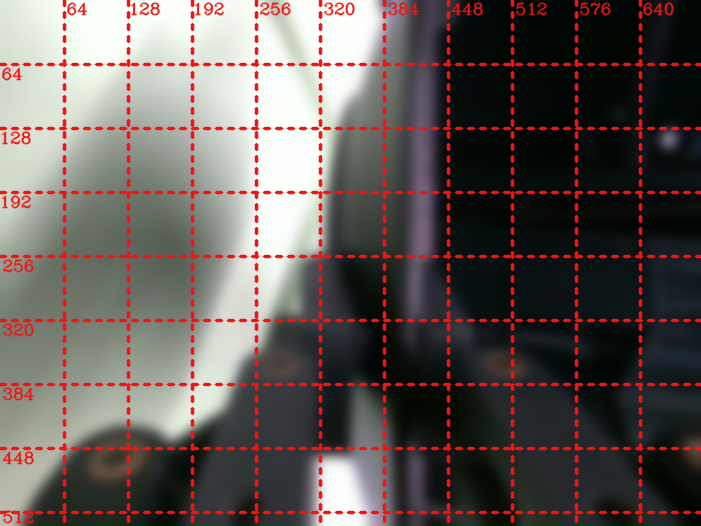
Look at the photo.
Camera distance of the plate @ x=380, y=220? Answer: 3.5in
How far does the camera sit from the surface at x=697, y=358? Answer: 72.5in
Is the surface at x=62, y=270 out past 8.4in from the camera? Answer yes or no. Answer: No
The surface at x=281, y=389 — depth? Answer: 2.6in
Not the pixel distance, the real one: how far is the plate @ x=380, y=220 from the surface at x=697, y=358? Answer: 86.7in
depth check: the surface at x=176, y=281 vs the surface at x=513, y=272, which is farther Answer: The surface at x=513, y=272
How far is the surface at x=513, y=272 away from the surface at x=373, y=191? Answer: 62.2in
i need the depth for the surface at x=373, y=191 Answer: 3.7in
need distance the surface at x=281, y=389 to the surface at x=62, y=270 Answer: 5.7in
